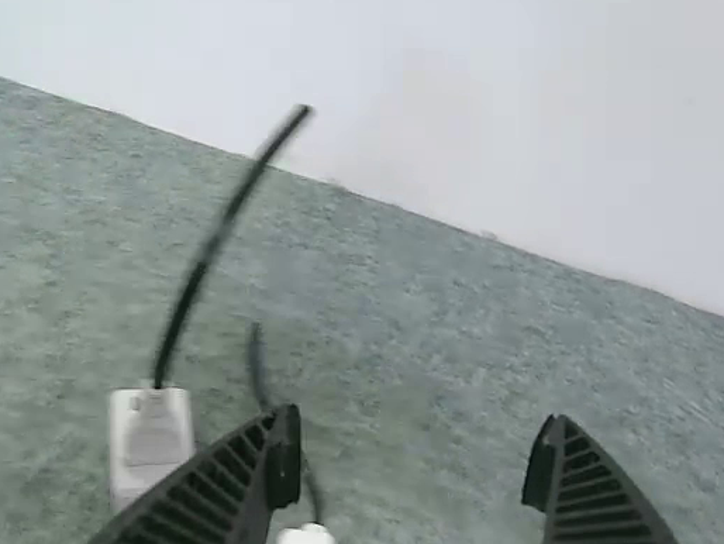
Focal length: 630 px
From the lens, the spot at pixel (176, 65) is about 19.2 inches away.
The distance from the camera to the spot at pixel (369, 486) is 10.7 inches.
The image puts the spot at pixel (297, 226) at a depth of 17.2 inches.
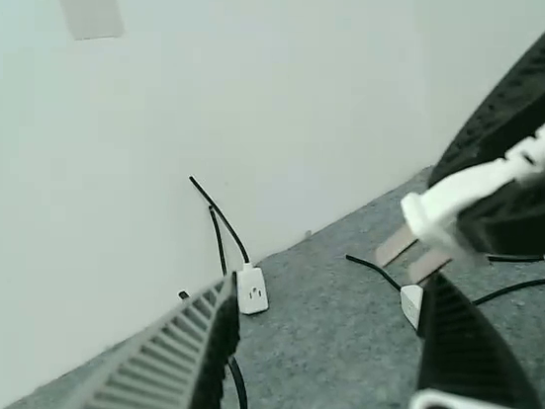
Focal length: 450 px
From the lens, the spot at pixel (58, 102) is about 18.2 inches away.
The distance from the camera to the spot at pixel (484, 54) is 27.9 inches.
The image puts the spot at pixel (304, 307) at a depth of 20.5 inches.
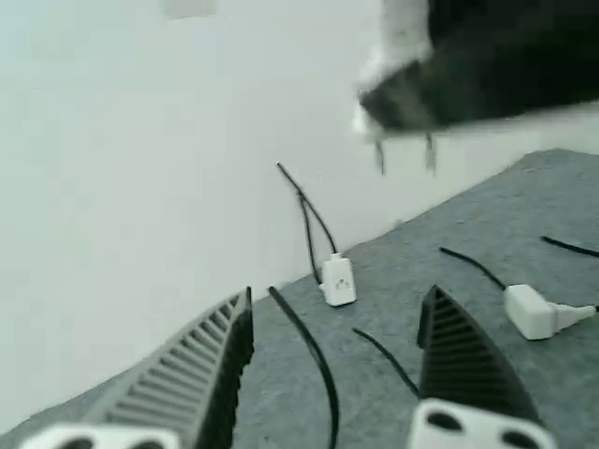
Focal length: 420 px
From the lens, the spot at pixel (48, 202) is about 16.3 inches away.
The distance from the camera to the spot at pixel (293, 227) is 21.7 inches.
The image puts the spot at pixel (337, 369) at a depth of 15.6 inches.
